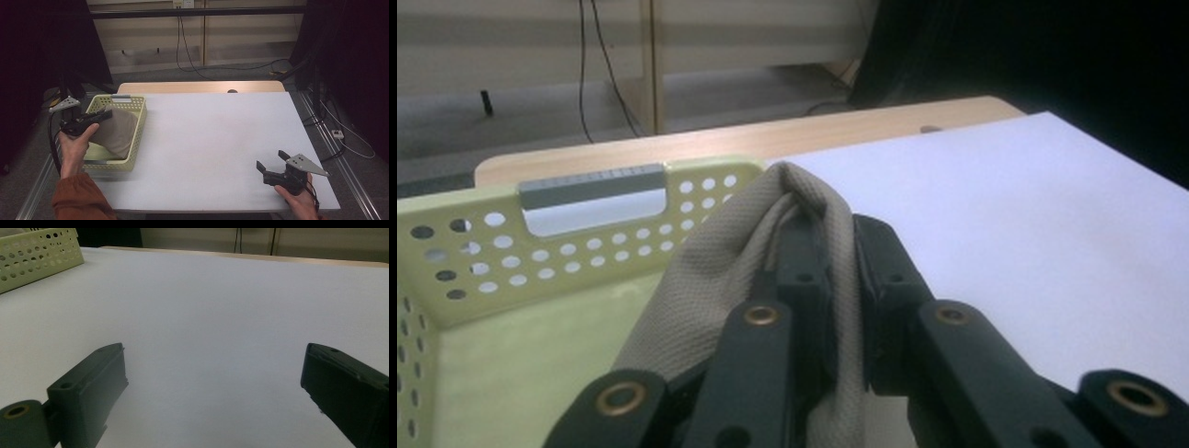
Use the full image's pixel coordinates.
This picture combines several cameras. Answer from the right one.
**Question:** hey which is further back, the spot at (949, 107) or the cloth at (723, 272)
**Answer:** The spot at (949, 107).

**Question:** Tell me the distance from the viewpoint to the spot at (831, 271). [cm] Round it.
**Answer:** 9 centimeters.

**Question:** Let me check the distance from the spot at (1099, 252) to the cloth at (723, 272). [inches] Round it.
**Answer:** 18 inches.

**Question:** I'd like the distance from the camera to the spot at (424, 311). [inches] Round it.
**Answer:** 9 inches.

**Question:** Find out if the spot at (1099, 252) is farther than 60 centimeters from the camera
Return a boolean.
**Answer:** False

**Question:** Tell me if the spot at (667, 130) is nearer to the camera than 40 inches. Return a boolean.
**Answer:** False

